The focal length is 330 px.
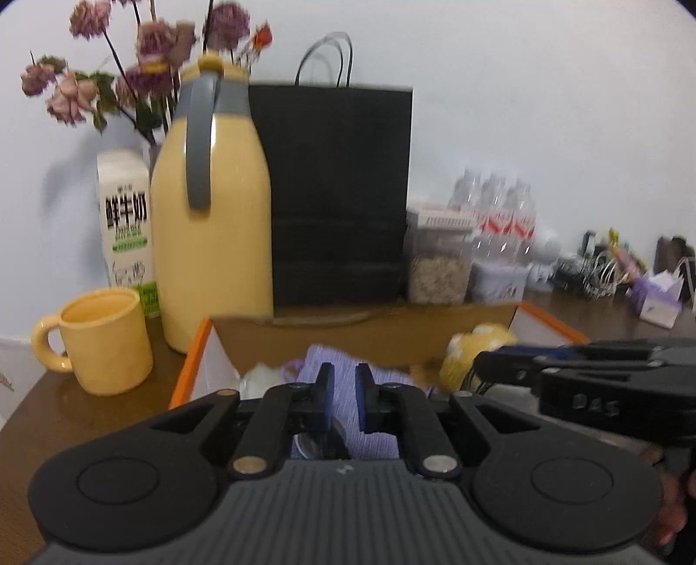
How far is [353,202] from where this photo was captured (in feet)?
1.46

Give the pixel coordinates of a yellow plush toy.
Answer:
(474, 352)

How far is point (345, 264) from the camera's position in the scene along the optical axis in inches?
18.52

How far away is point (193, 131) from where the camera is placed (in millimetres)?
221

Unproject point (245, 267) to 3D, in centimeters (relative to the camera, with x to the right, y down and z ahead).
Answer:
(-10.2, -2.4, 32.2)

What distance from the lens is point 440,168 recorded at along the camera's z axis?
0.56 metres

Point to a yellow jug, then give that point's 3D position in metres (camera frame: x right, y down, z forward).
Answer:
(211, 226), at (-0.126, -0.060, 0.284)

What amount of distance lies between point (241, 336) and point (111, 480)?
0.22 metres

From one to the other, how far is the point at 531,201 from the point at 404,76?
1.162 ft

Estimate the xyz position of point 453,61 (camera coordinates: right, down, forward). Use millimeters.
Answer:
(207, -439, 485)

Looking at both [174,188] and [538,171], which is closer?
[174,188]

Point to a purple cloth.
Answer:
[339, 391]

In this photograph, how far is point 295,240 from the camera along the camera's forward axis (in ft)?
1.48

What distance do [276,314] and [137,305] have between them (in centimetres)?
20.8

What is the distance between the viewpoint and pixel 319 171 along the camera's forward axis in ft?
1.41

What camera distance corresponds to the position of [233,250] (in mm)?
305

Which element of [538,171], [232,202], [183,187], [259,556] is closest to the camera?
[259,556]

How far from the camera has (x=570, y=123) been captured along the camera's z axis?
1.819 ft

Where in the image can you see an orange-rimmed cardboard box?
(192, 361)

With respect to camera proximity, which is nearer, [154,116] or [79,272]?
[154,116]

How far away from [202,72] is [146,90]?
106 mm
